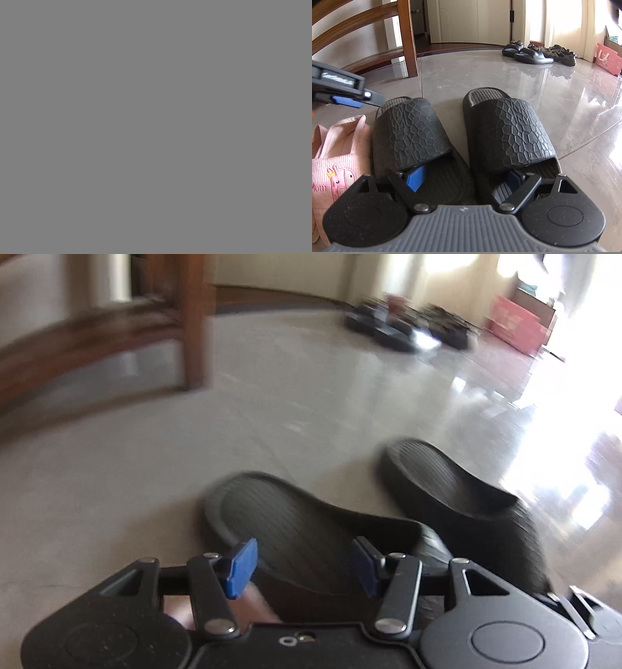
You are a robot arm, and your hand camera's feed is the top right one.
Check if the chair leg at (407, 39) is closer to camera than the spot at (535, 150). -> No
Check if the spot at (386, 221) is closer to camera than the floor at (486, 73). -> Yes
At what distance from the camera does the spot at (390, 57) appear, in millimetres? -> Approx. 384 millimetres
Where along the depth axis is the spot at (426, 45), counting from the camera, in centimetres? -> Approx. 113.9 centimetres
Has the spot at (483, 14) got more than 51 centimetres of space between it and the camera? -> Yes
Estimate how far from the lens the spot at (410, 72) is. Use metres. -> Approx. 0.446 metres
